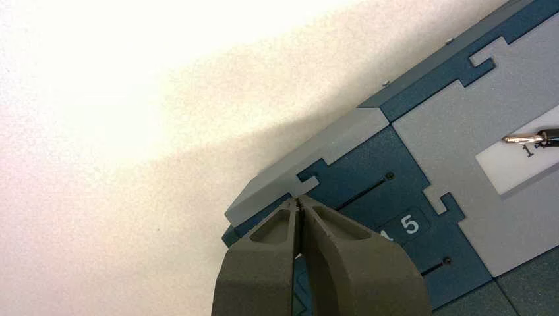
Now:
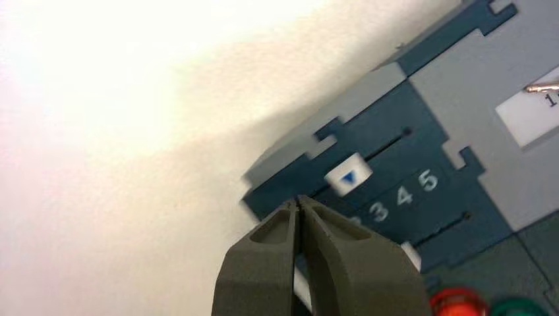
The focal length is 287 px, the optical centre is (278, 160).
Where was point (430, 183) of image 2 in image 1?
[412, 227]
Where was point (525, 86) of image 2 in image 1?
[503, 137]
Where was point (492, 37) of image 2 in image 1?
[472, 88]
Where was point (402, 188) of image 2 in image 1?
[384, 232]
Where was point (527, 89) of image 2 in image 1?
[505, 139]
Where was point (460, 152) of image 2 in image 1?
[441, 197]
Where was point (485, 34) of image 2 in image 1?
[465, 85]
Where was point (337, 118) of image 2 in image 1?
[321, 160]
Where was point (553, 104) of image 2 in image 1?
[530, 154]
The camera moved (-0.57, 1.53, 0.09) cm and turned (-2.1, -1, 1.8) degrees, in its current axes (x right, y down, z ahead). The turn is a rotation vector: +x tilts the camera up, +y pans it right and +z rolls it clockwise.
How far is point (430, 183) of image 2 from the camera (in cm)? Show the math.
In image 1: (412, 227)
Lens distortion: small
With the camera's turn undone = (412, 227) rotated by (2.1, 1, -1.8) degrees = (419, 212)
Disparity in y = 212 - 183 = 29 px
Pixels from centre = 212 - 160 = 52 px
Depth = (focal length * move down - pixels from centre * move ahead) / disparity = (287 * 1.53 - 52 * 0.09) / 29 = (439.11 - 4.68) / 29 = 434.43 / 29 = 15.0 cm
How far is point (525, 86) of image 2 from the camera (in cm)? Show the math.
In image 1: (503, 137)
Lens distortion: small
With the camera's turn undone = (503, 137) rotated by (2.1, 1, -1.8) degrees = (511, 119)
Disparity in y = 119 - 86 = 33 px
Pixels from centre = 119 - 160 = -41 px
Depth = (focal length * move down - pixels from centre * move ahead) / disparity = (287 * 1.53 - (-41) * 0.09) / 33 = (439.11 - (-3.69)) / 33 = 442.8 / 33 = 13.4 cm
